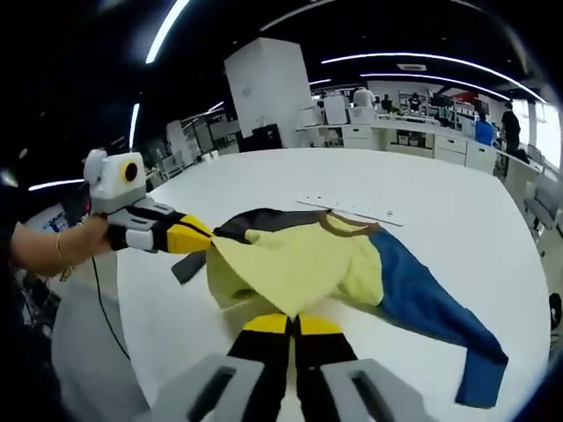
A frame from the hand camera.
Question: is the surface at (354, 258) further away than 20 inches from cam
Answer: No.

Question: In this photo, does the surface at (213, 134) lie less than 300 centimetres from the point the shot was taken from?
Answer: No.

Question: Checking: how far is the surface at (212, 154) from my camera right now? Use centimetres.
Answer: The z-distance from the camera to the surface at (212, 154) is 161.5 centimetres.

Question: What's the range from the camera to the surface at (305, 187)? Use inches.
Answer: The camera sees the surface at (305, 187) at a depth of 23.3 inches.

